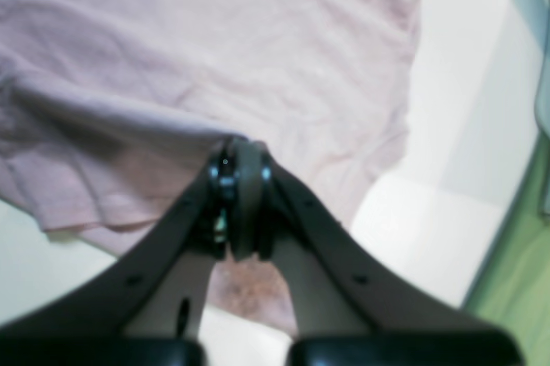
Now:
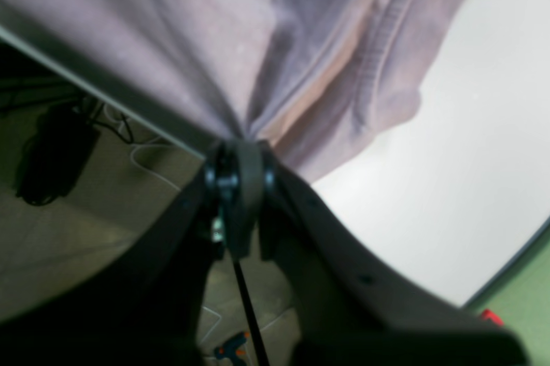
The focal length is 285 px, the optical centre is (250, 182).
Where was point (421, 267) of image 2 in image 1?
out of view
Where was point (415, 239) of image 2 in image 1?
out of view
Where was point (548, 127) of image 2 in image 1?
out of view
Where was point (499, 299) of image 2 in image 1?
out of view
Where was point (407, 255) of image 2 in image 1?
out of view
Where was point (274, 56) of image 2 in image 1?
out of view
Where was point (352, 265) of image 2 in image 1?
on the gripper
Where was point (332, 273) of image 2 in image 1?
on the gripper
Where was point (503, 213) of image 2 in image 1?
out of view
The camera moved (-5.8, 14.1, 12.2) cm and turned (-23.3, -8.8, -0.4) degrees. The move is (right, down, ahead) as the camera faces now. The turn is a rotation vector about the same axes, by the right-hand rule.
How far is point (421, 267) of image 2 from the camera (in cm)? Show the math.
Match in image 1: out of view, so can't triangulate
Depth by eye ≈ 18.9 cm
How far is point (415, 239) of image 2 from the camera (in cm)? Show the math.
Match in image 1: out of view, so can't triangulate
Depth by eye ≈ 18.0 cm
